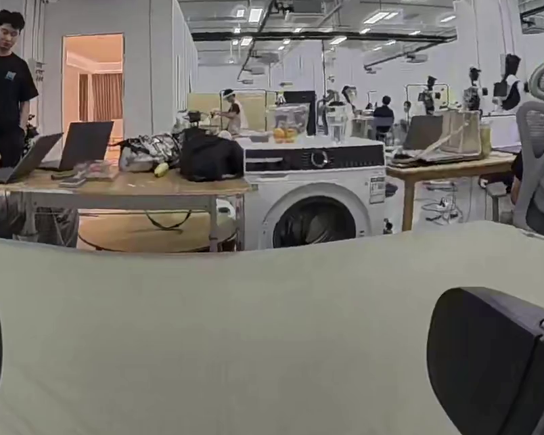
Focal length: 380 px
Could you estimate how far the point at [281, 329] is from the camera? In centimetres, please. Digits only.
75.1

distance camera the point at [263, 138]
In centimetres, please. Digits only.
168.6

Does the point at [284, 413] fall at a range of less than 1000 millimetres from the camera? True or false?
true

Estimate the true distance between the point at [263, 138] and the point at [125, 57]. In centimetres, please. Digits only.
510.1

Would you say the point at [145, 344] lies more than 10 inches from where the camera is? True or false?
true

